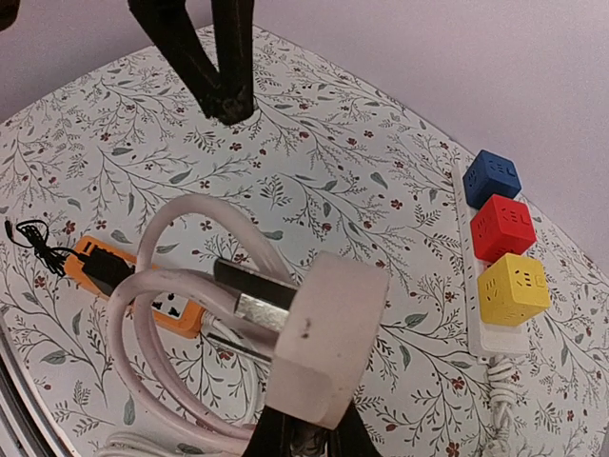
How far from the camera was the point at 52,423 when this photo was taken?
0.681 feet

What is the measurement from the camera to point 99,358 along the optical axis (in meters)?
0.257

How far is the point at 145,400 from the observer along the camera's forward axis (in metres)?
0.115

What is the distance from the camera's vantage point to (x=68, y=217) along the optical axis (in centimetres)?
33.3

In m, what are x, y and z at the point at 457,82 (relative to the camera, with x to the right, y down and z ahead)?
(0.258, -0.246, 0.476)

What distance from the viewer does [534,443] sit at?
0.265 meters

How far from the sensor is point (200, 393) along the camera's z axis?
262 mm

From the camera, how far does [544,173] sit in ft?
1.481

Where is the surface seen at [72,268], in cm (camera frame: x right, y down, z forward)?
(-23.7, 4.3, 27.0)

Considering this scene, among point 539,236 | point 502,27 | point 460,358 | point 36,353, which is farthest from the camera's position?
point 539,236

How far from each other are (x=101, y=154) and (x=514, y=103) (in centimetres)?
63.9

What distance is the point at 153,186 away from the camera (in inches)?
14.96

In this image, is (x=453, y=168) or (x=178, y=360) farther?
(x=453, y=168)

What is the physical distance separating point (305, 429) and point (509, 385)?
0.334 metres

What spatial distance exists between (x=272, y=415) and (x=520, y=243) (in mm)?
365

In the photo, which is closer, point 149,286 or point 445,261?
point 149,286

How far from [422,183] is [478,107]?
18.4cm
